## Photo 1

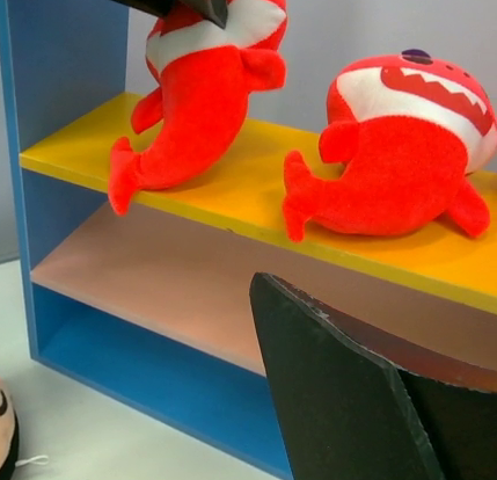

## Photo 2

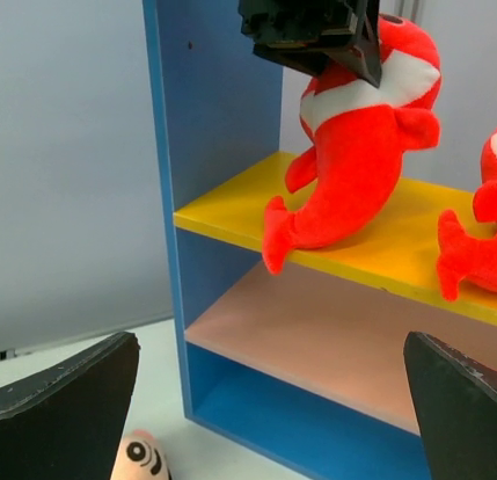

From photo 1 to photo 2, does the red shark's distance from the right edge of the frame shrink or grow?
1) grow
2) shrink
2
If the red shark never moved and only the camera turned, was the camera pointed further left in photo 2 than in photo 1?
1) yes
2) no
1
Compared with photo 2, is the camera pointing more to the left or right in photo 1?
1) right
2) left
1
